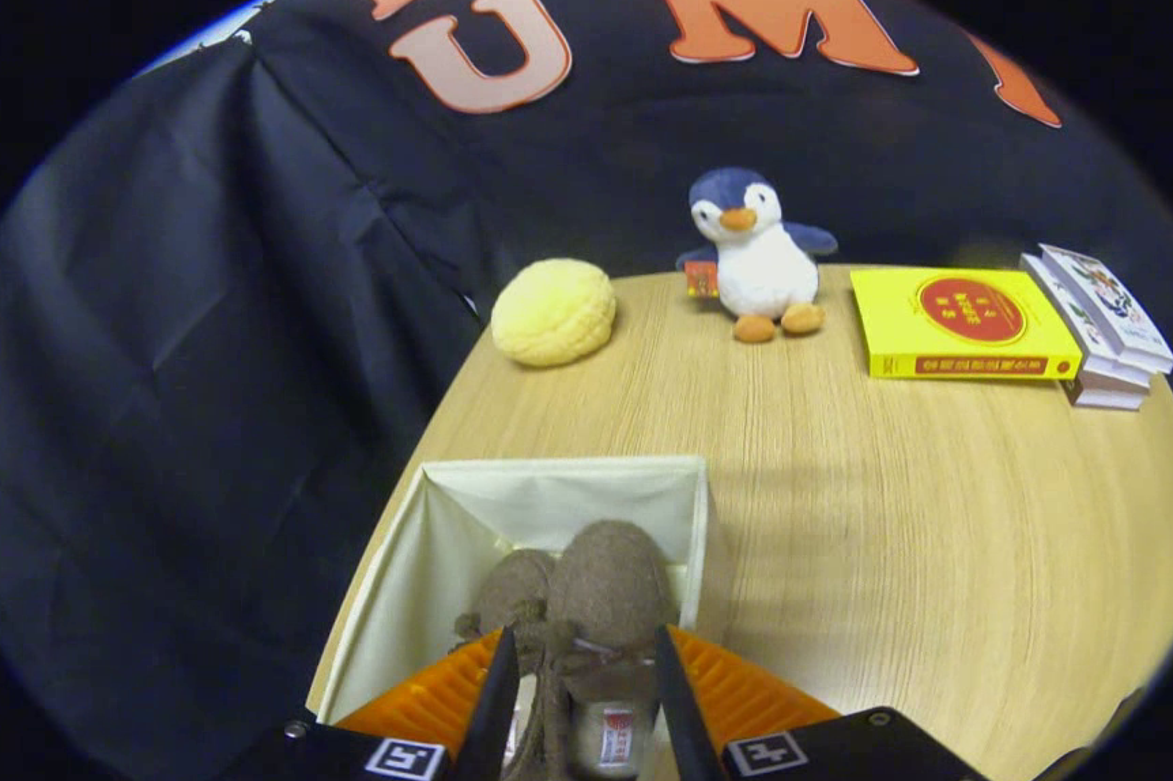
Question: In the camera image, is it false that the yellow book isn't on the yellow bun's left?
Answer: no

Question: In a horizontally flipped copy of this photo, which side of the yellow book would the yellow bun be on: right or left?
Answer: right

